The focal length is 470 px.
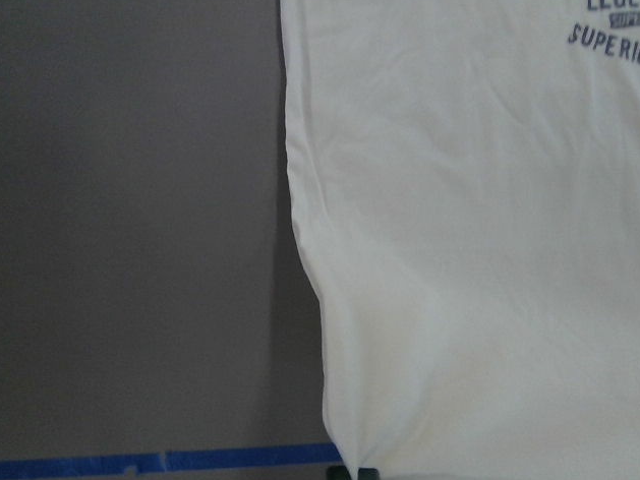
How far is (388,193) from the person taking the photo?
24.7 cm

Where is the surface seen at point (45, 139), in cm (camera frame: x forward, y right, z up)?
(23.6, -13.7, 5.0)

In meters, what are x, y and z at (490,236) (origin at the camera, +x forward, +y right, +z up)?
(0.259, 0.094, 0.002)

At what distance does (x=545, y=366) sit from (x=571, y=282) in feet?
0.163

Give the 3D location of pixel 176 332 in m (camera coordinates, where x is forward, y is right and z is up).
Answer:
(0.244, -0.074, -0.047)

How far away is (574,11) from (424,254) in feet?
0.507

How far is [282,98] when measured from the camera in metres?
0.241

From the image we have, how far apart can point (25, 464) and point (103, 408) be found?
50 mm

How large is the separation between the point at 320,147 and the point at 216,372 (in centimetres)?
12.8

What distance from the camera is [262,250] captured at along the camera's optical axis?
243mm

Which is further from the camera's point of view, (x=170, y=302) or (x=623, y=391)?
(x=623, y=391)

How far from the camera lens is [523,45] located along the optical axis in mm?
253

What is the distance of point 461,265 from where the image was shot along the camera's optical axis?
257 millimetres

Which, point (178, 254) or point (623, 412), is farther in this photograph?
point (623, 412)

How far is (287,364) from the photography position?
246 mm

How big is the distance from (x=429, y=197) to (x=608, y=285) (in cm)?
11.8

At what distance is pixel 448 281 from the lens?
255 millimetres

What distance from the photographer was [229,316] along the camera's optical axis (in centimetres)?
24.4

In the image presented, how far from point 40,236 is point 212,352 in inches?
4.12

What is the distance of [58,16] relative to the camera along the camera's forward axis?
0.767 ft
